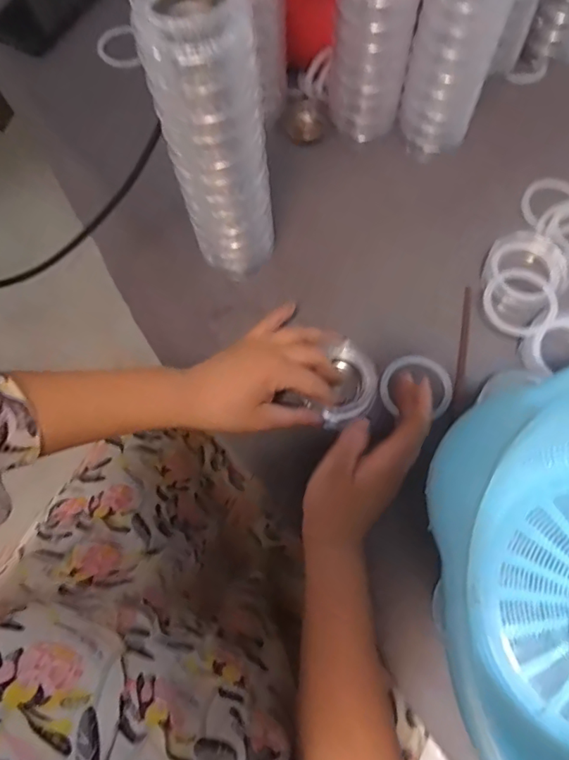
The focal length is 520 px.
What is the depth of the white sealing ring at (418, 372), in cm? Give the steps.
Endpoints: (379, 387), (453, 387)
Actual size ≈ 6.2 cm
Size in pixels = 453 - 379 = 74 px
Depth = focal length · actual size / size in pixels = 520 · 6.2 / 74 = 43.6 cm
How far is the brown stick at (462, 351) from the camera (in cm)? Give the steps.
Endpoints: (469, 287), (457, 401)
Actual size ≈ 10.0 cm
Size in pixels = √((469 - 457)² + (401 - 287)²) = 115 px
Depth = focal length · actual size / size in pixels = 520 · 10.0 / 115 = 45.2 cm
